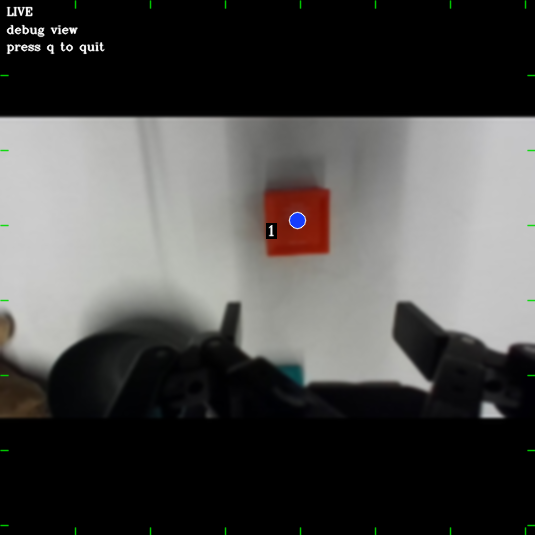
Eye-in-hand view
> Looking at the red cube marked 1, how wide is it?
Approx. 0.053 meters
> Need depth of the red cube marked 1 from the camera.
Approx. 0.249 meters
